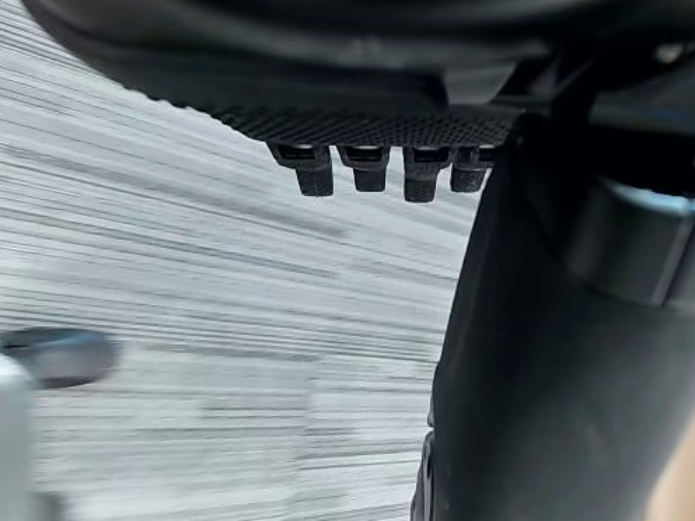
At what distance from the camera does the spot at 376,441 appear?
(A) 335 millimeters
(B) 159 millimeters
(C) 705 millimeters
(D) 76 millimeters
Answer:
(C) 705 millimeters
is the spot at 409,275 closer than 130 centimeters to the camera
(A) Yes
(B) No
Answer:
(A) Yes
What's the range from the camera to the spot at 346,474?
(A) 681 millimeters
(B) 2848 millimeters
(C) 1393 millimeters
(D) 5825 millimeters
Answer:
(A) 681 millimeters
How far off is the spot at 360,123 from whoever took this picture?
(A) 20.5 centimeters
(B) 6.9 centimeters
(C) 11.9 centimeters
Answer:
(B) 6.9 centimeters
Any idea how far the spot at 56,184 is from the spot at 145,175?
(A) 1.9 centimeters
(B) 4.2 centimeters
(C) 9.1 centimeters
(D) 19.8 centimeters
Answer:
(C) 9.1 centimeters
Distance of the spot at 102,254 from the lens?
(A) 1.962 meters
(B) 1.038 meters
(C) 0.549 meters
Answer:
(C) 0.549 meters
